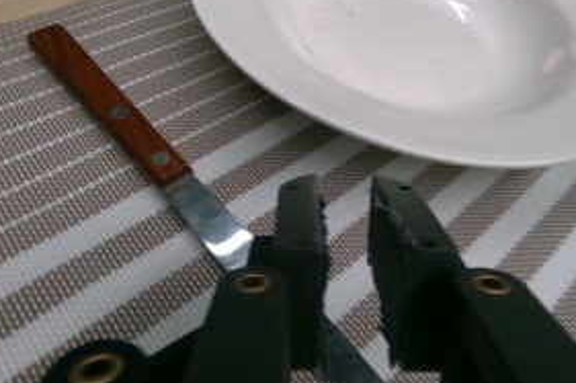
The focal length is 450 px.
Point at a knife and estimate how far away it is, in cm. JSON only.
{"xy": [345, 373], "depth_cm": 13.2}
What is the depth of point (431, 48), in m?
0.22
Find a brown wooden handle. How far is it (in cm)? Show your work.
Location: (54, 44)
Edges: (95, 116), (121, 92)
Span in the image = √((121 - 95)² + (116 - 92)²) = 35 px
Actual span ≈ 1.4 cm
Distance = focal length · actual span / span in the image = 450 · 1.4 / 35 = 18.0 cm
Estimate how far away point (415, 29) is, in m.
0.23
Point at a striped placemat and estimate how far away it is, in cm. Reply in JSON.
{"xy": [37, 259], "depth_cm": 13.8}
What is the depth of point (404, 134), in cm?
14.6
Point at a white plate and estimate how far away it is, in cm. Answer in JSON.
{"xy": [458, 46], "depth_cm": 22.4}
